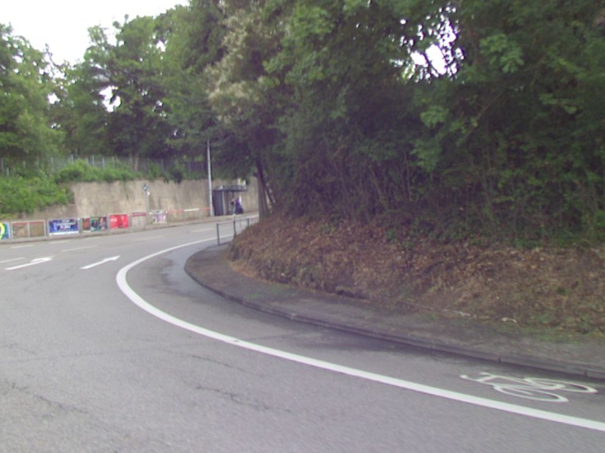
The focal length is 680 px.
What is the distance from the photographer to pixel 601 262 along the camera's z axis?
1051 centimetres

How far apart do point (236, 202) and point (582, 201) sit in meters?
56.6

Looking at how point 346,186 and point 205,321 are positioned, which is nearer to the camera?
point 205,321

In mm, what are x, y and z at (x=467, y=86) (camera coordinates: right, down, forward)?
(2583, -2173, 11224)

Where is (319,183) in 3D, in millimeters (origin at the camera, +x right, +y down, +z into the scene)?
(386, -1045, 17273)

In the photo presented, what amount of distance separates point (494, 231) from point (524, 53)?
11.5ft

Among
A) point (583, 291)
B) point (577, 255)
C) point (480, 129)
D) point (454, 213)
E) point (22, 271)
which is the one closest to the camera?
point (583, 291)

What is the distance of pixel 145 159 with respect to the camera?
63.2 metres

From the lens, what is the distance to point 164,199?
180 feet

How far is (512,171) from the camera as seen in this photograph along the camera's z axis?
37.0 ft

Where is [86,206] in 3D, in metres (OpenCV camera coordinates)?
(-14.48, -1.34, 44.44)

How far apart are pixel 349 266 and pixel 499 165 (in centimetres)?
344

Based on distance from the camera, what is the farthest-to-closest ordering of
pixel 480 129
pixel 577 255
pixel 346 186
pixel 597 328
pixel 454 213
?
pixel 346 186 → pixel 454 213 → pixel 480 129 → pixel 577 255 → pixel 597 328

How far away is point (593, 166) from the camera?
10.8m

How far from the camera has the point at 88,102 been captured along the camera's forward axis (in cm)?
5163

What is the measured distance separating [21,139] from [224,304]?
35.6m

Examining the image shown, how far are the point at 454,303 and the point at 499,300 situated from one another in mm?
676

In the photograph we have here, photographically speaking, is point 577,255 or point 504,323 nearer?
point 504,323

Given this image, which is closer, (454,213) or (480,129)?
(480,129)

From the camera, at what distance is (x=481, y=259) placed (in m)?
11.7

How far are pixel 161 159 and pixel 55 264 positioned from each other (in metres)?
42.5

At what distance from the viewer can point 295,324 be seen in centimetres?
1057

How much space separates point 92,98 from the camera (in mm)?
52189
